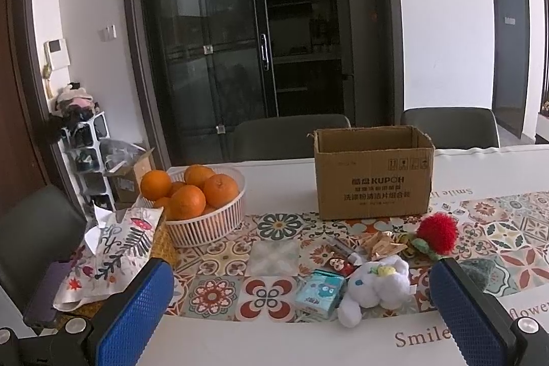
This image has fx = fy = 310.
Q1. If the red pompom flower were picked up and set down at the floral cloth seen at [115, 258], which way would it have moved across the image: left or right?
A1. Left.

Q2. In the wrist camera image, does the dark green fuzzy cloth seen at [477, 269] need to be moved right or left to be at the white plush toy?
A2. Left.

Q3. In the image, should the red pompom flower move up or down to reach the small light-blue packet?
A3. Down.

